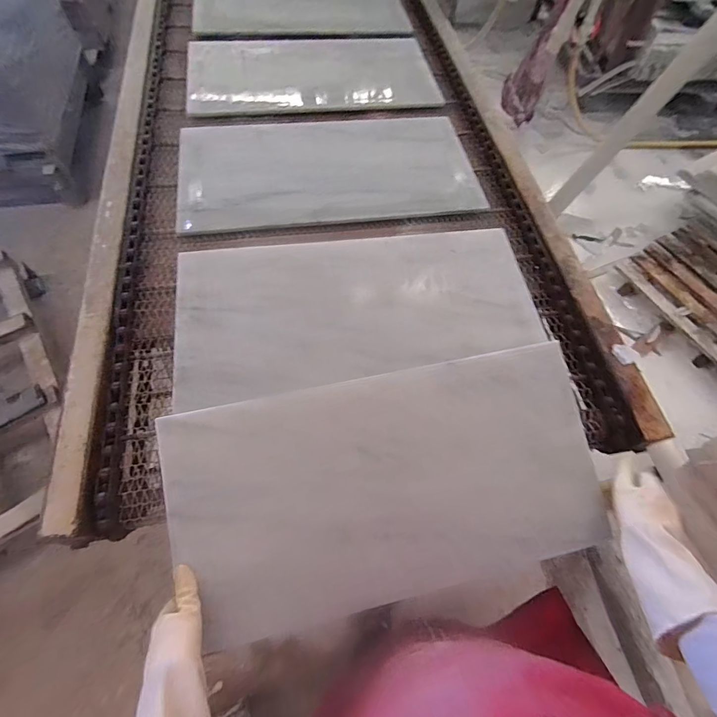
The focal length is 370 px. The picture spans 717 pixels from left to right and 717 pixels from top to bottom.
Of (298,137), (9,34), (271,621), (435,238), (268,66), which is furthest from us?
(9,34)

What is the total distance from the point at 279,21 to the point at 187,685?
1422mm

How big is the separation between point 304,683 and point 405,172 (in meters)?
1.259

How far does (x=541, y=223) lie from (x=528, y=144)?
1.633 meters

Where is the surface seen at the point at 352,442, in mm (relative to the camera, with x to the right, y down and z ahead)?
(-9, 129, 570)

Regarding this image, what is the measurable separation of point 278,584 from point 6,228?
5.808 ft

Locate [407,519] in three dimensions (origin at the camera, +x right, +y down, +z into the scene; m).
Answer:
(0.075, 0.246, 0.566)

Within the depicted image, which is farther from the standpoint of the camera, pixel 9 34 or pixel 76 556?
pixel 9 34

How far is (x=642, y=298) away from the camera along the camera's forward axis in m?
1.510

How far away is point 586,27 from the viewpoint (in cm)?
149.0

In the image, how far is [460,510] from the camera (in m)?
0.564

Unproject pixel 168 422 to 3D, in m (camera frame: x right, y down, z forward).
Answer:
(-0.260, 0.087, 0.508)

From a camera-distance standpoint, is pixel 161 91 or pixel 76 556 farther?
pixel 76 556

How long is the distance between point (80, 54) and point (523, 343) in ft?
7.100

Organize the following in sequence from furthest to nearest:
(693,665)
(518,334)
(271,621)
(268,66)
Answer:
(268,66) → (518,334) → (271,621) → (693,665)

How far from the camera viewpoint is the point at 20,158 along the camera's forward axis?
136.7 cm

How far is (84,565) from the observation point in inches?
40.54

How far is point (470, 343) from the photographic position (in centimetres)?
60.4

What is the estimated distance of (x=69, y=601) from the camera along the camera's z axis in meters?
1.016

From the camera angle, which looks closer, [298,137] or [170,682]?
[170,682]

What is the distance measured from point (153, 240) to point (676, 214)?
7.477 feet

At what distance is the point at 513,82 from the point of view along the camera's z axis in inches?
71.81

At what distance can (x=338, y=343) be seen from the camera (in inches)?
23.19
